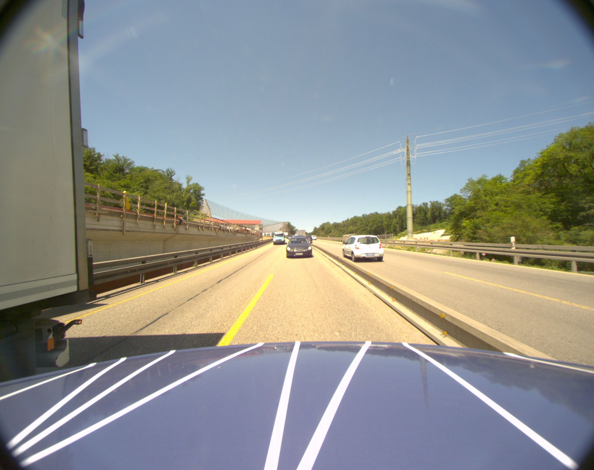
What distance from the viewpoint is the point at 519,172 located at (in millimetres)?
56866

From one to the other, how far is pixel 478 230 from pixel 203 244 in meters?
60.1

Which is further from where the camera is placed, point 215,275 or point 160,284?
point 215,275

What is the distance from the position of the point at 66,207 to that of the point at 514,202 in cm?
7393

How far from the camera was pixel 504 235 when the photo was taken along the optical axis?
135ft

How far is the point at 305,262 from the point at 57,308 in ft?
37.3

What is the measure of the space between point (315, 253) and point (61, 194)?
56.2 feet

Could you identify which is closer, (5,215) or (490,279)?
(5,215)

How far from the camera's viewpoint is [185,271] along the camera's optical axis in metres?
11.5

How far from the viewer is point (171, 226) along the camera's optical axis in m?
17.0

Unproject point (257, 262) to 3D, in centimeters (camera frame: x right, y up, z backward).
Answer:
(-263, -162, -1355)

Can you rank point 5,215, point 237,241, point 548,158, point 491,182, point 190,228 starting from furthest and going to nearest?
point 491,182, point 548,158, point 237,241, point 190,228, point 5,215

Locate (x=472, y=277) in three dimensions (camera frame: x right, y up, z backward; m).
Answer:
(6.23, -1.43, -7.45)

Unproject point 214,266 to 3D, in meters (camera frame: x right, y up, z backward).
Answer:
(-4.99, -1.72, -12.43)

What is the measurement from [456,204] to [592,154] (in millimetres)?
34562

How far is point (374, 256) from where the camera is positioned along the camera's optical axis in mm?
9610

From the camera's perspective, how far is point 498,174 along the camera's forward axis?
59.5 metres

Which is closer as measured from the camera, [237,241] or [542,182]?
[237,241]

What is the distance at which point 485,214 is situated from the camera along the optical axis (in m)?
53.5

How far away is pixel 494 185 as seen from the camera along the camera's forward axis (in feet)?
177

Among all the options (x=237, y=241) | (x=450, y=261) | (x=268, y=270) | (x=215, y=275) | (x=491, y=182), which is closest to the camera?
(x=215, y=275)

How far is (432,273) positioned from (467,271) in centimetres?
167

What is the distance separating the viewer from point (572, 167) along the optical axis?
45248 mm
